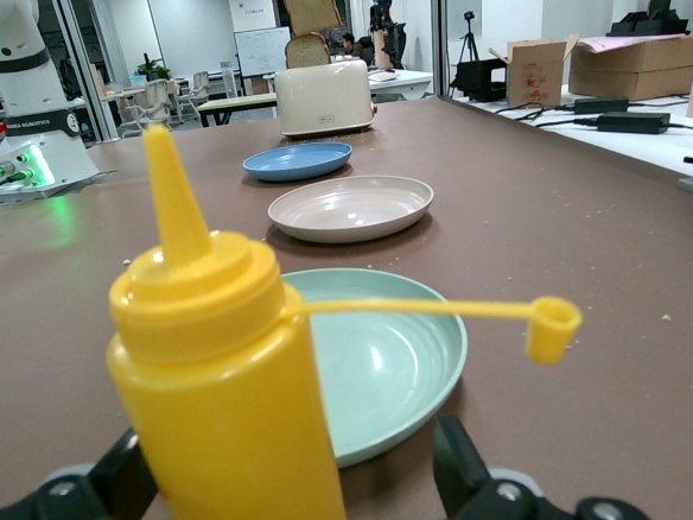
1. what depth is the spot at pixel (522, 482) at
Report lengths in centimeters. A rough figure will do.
11
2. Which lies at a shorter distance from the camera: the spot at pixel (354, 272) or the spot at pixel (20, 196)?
spot at pixel (354, 272)
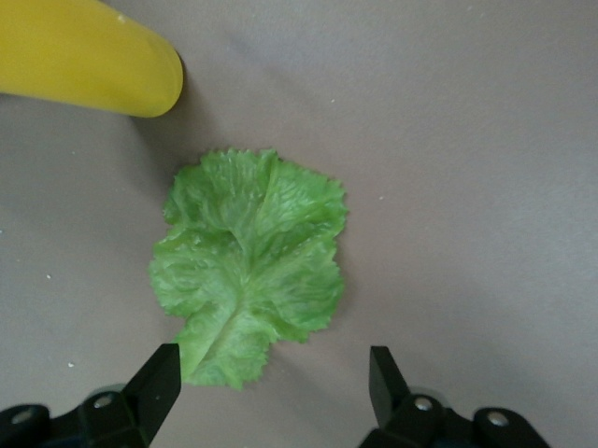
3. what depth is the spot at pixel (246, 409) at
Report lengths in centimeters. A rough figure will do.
24
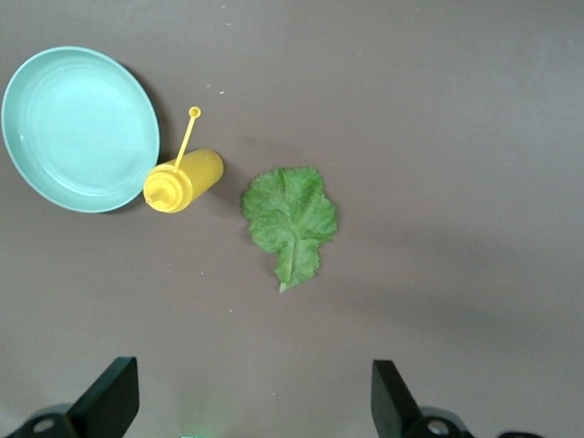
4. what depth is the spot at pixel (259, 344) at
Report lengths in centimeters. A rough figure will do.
58
